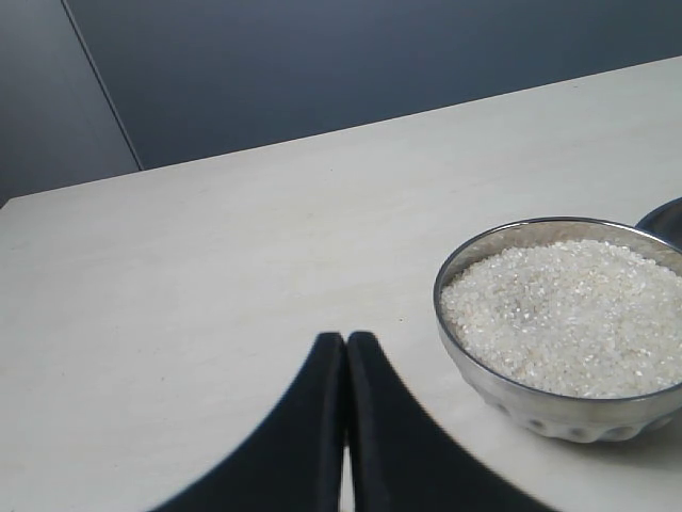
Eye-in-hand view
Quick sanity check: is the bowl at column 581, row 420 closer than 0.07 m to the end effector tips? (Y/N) N
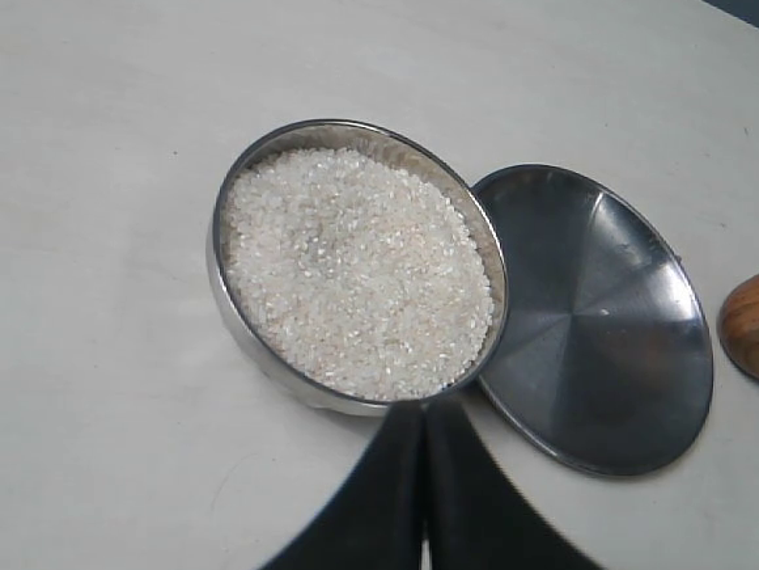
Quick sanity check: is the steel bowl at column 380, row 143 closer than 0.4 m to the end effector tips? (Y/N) Y
